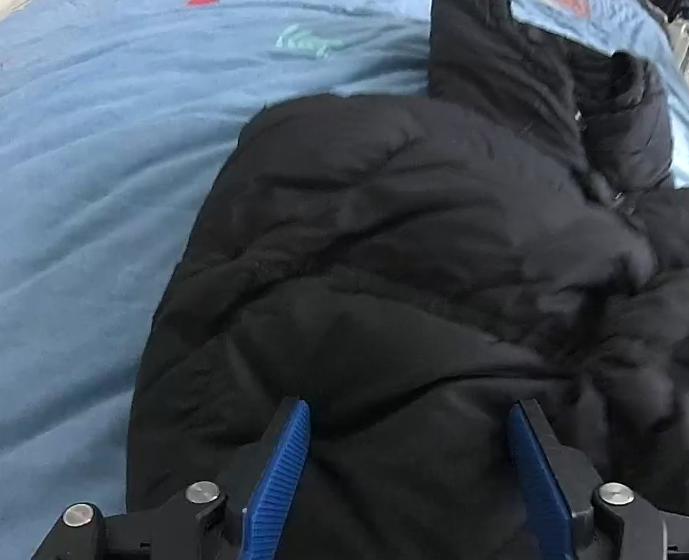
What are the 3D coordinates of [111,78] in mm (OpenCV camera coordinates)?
(-217, -180, 330)

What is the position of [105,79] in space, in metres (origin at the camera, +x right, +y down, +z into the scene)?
(-0.222, -0.179, 0.328)

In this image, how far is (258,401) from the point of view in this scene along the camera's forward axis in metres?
0.136

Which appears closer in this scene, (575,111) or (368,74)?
(575,111)

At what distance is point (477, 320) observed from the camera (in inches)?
5.92

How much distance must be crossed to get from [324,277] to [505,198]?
0.083m

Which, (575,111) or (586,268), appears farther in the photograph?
(575,111)

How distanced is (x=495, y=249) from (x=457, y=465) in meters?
0.084

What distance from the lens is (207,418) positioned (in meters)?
0.137

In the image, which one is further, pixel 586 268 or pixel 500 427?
pixel 586 268

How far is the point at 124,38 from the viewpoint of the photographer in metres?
0.380

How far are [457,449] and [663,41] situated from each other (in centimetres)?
143.5

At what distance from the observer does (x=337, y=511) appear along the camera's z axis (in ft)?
0.371

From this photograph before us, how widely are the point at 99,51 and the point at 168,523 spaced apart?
0.461 metres

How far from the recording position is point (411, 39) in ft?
1.484

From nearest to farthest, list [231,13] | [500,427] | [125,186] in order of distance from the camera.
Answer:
1. [500,427]
2. [125,186]
3. [231,13]

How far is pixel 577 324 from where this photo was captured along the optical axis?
0.153 m

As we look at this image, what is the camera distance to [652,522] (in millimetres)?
54

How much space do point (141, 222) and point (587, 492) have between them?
260mm

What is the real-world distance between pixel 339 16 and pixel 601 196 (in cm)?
39.8

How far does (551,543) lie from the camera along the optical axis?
0.067 meters

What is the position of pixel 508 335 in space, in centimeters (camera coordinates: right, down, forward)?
(5.8, 2.0, 14.8)

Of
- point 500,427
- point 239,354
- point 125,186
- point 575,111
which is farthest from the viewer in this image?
point 575,111
